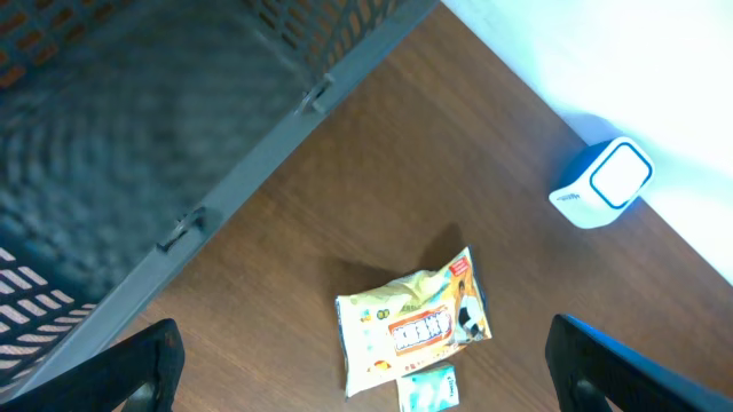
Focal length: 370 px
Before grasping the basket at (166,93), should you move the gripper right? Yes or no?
No
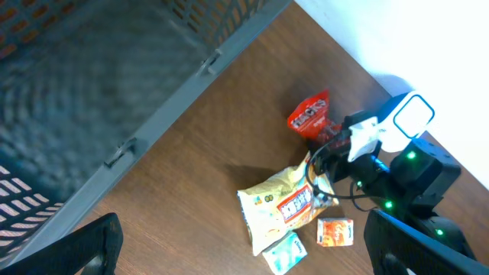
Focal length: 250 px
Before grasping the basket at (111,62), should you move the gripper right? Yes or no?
No
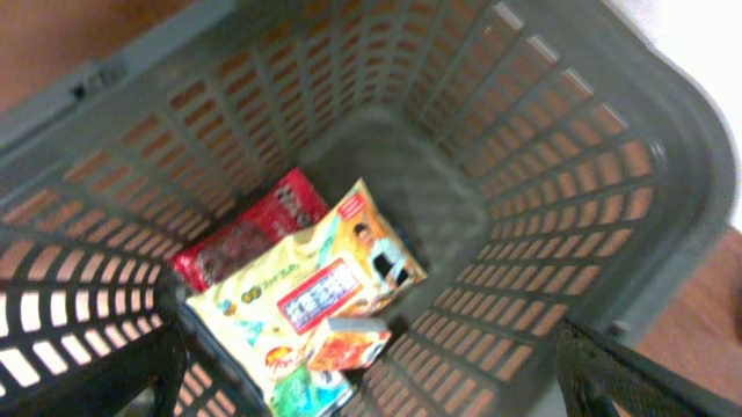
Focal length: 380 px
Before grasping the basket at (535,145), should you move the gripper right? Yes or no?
Yes
